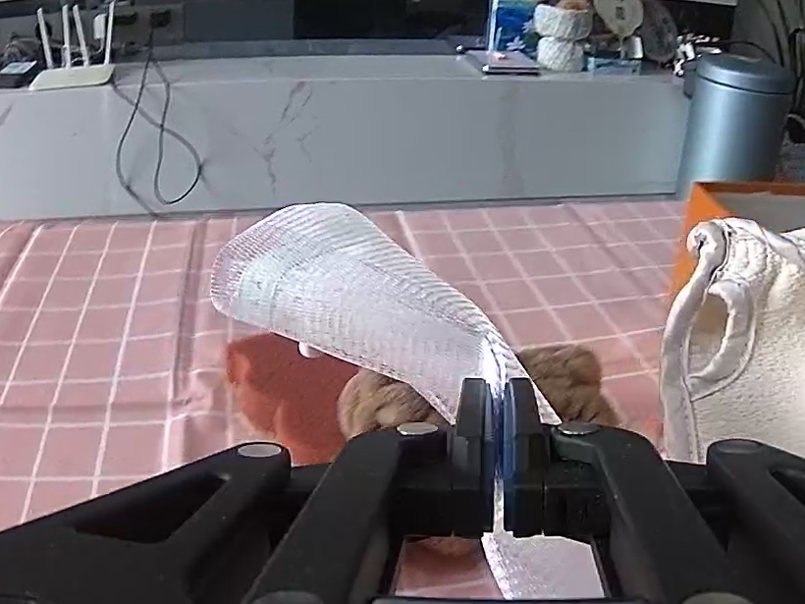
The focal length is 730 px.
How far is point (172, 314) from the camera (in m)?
0.48
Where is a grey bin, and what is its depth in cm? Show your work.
Pixel: (738, 96)
Opposite edges: (688, 121), (783, 132)
Apparent size = sqrt((783 - 688)^2 + (132 - 121)^2) = 96 px
Actual size: about 23.1 cm
Depth = focal length * actual size / apparent size = 730 * 23.1 / 96 = 175.7 cm
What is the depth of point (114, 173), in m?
1.47
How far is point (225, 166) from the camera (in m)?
1.54
